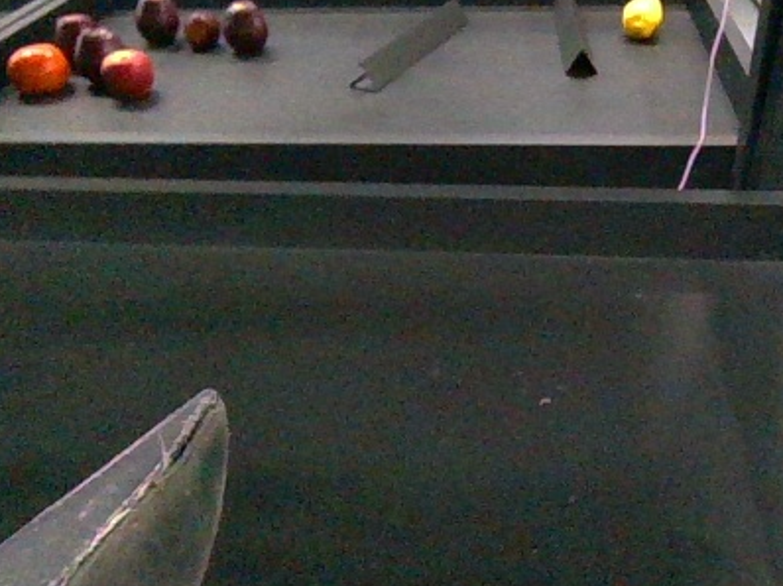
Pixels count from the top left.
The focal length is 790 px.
Q1. What's the minimum gripper opening that fits around the red apple at pixel x=126, y=71? Report lengths in metres. Tell me briefly.
A1. About 0.08m, judging by the image.

Q2. How far would I have to move to get from the yellow fruit at pixel x=644, y=12 to the red apple at pixel x=126, y=71 in a straight line? Report lengths in metres. Tell me briefly.
A2. Roughly 0.84m in a straight line.

Q3. I'd like the distance from the camera to the red apple at pixel x=126, y=71. Report lengths in metres. Tell me briefly.
A3. 1.20m, roughly.

Q4. Give me the depth of the yellow fruit. Report lengths in metres. Tell me briefly.
A4. 1.32m or so.

